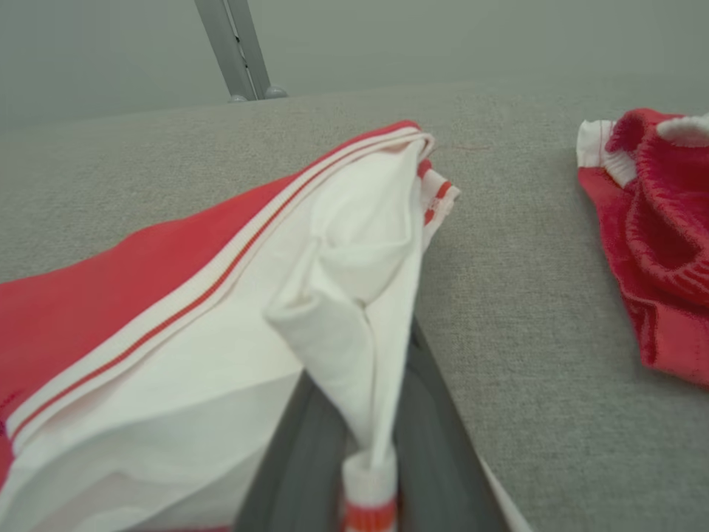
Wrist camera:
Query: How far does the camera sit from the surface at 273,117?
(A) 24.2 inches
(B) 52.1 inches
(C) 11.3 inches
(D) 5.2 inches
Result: (C)
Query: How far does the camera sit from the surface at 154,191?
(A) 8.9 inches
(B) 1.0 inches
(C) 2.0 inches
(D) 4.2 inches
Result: (A)
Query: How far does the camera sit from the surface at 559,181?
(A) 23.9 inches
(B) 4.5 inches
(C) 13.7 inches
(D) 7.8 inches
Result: (D)
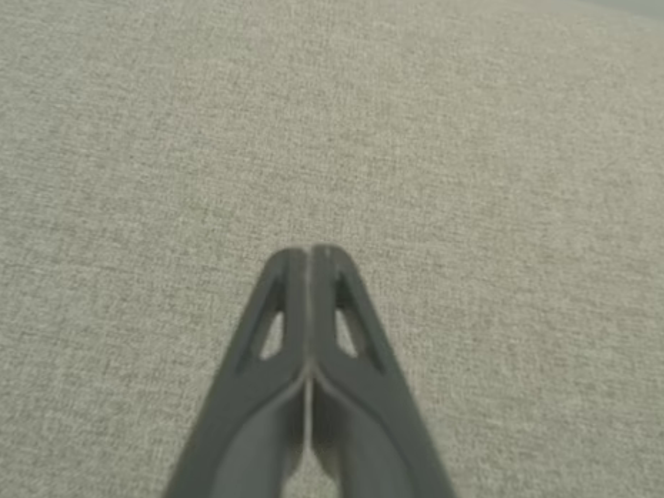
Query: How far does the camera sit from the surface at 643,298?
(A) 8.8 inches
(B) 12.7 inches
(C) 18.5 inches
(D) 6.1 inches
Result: (A)
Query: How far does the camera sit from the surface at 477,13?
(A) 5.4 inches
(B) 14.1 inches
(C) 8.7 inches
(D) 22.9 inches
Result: (B)
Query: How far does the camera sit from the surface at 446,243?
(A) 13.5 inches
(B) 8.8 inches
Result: (B)
